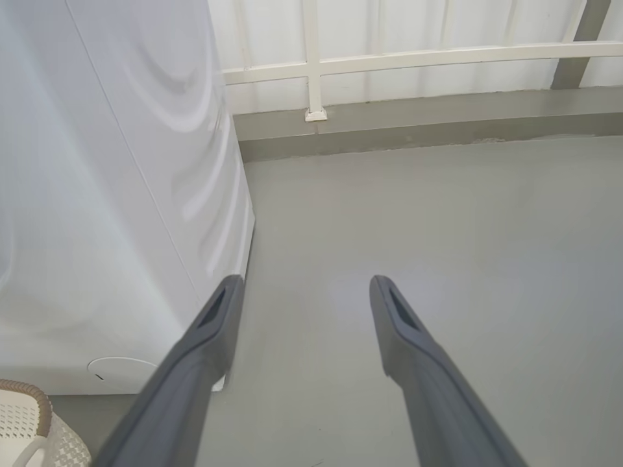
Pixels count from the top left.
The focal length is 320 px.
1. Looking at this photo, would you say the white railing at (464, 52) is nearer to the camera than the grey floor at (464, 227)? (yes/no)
no
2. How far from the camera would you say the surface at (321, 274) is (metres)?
I'd estimate 0.592 metres.
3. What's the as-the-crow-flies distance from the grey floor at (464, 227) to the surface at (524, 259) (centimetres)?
Approximately 12.2 centimetres.
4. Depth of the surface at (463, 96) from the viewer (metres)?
Depth: 1.051 metres.
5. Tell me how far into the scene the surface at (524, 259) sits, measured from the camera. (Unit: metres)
The depth is 0.581 metres.
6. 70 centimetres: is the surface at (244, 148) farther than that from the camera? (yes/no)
yes
